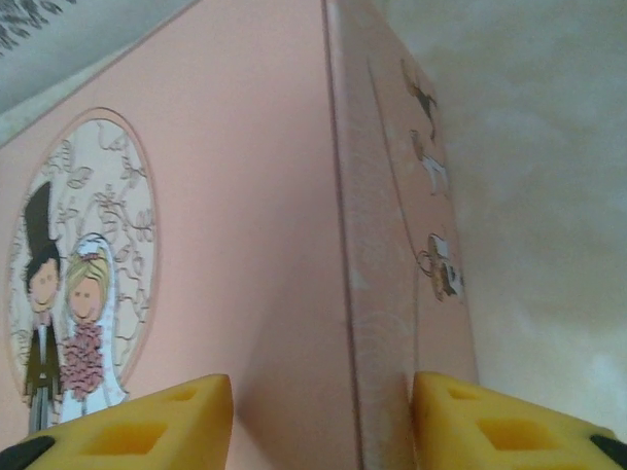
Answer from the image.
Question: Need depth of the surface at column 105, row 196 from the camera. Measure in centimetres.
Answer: 14.3

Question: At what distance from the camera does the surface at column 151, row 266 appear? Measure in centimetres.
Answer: 12.3

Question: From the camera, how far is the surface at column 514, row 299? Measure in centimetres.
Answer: 14.1

